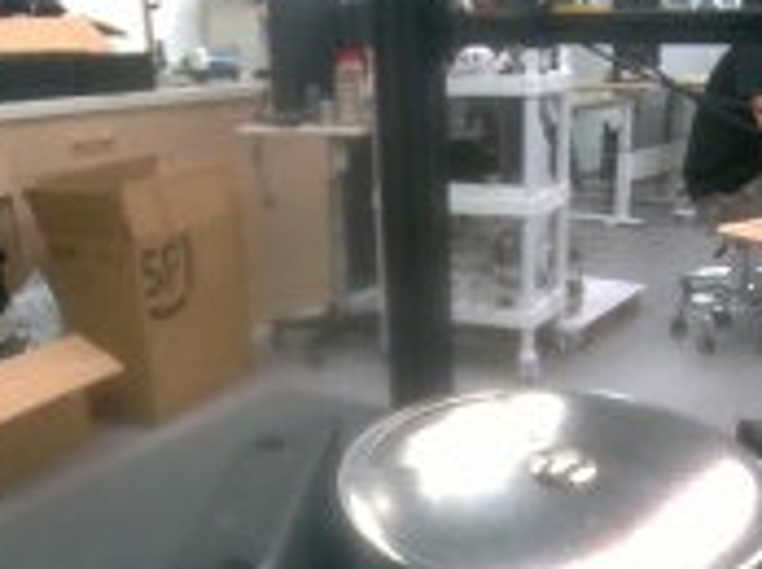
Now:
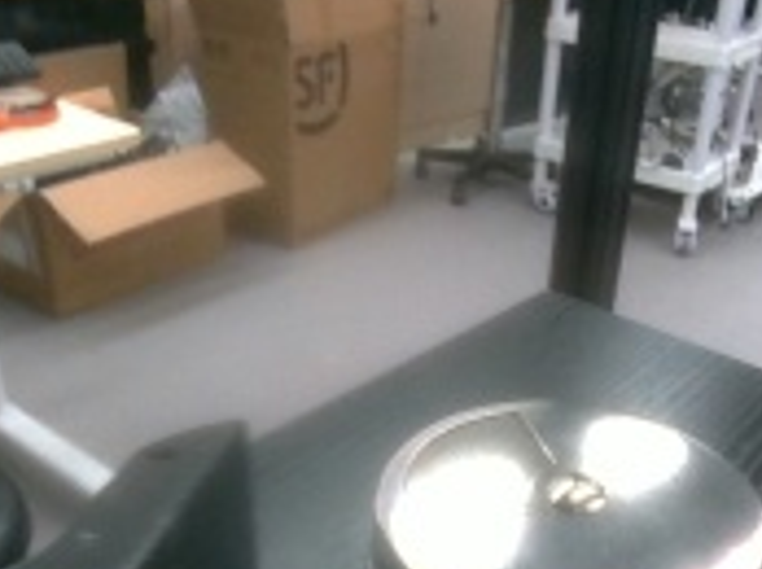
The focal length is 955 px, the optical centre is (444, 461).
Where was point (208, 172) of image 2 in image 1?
[66, 364]
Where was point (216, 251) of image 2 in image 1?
[83, 438]
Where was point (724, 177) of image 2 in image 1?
[556, 310]
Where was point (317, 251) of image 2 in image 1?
[183, 425]
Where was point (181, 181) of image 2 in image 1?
[40, 375]
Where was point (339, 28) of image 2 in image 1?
[179, 221]
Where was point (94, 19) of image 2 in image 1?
out of view
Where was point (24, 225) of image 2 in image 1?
out of view
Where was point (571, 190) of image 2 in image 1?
[395, 334]
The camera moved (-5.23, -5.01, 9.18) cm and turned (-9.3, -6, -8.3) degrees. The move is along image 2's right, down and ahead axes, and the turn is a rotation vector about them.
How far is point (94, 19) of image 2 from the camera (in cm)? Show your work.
Match in image 1: out of view, so can't triangulate
Depth: about 229.1 cm
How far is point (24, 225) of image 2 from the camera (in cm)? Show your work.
Match in image 1: out of view, so can't triangulate
Depth: about 200.3 cm
